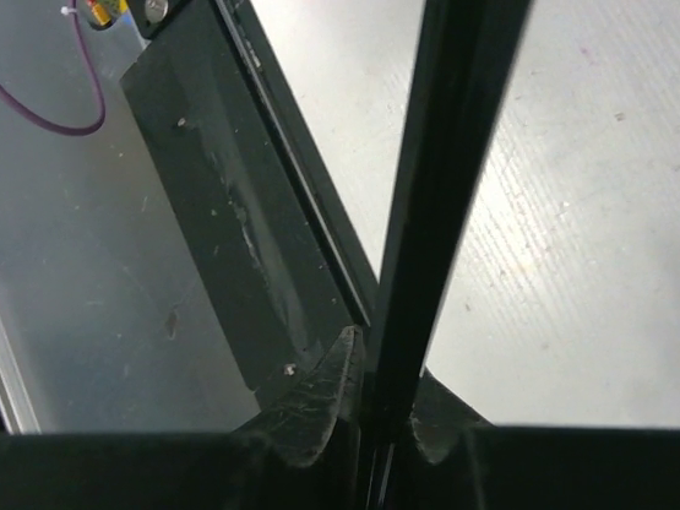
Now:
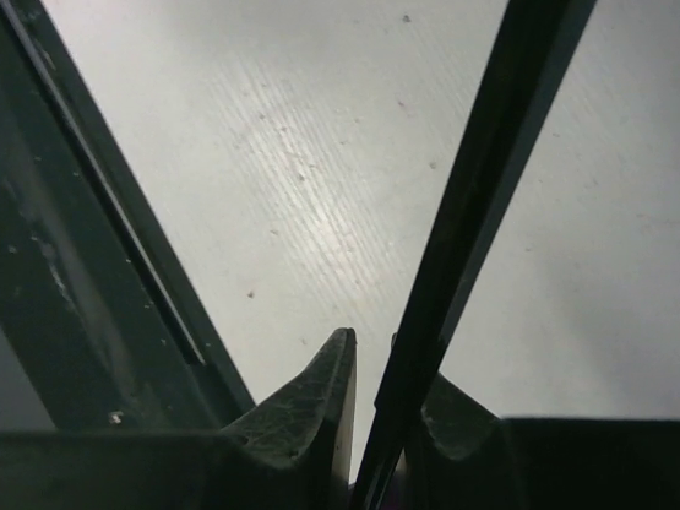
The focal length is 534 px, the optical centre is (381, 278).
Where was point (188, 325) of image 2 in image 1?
[356, 286]
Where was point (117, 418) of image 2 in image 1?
[290, 370]
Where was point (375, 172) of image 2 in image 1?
[552, 127]
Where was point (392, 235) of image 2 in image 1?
[568, 196]
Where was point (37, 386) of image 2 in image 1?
[228, 336]
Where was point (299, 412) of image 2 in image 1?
on the gripper
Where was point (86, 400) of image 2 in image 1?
[266, 351]
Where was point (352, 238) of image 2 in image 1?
[523, 199]
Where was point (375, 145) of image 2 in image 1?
[553, 98]
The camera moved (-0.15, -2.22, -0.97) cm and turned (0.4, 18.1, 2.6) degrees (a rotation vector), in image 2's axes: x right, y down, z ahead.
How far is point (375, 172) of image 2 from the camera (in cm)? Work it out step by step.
Same point in image 1: (552, 127)
Lens distortion: small
Corrected for the turn = (552, 127) rotated by (-0.4, -18.1, -2.6) degrees = (371, 134)
Shift in y = 134 - 172 = -38 px
Pixels from centre = 134 - 278 = -144 px
Depth = (focal length × move down - pixels from centre × move ahead) / shift = (534 × (-2.22) - (-144) × (-0.97)) / (-38) = (-1185.48 - 139.68) / (-38) = -1325.16 / (-38) = 34.9 cm
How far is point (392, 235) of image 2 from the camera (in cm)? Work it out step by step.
Same point in image 1: (568, 196)
Lens distortion: small
Corrected for the turn = (568, 196) rotated by (-0.4, -18.1, -2.6) degrees = (389, 200)
Shift in y = 200 - 235 = -35 px
Pixels from centre = 200 - 278 = -78 px
Depth = (focal length × move down - pixels from centre × move ahead) / shift = (534 × (-2.22) - (-78) × (-0.97)) / (-35) = (-1185.48 - 75.66) / (-35) = -1261.14 / (-35) = 36.0 cm
